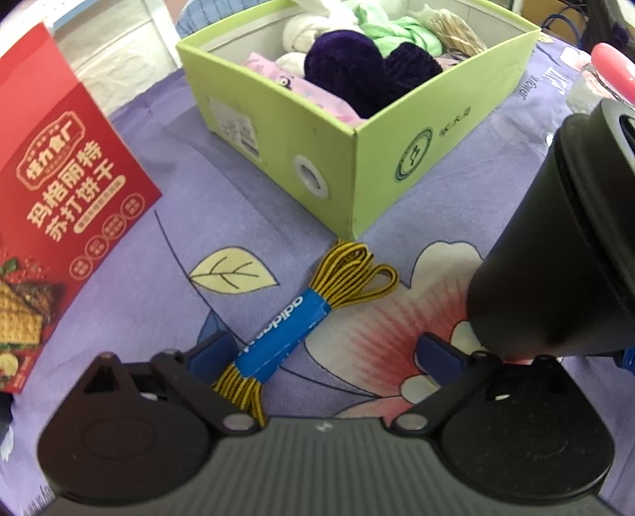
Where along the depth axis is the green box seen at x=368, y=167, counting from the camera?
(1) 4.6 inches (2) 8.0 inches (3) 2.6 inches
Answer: 1
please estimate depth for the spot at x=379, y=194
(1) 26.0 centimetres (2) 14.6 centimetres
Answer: 2
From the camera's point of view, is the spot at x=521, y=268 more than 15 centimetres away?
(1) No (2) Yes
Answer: 1
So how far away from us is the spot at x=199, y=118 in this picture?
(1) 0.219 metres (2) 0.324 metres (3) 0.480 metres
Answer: 1
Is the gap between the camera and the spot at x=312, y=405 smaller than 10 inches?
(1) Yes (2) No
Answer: 1
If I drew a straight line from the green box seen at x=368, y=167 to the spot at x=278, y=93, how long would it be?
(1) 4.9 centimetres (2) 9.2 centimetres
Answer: 1
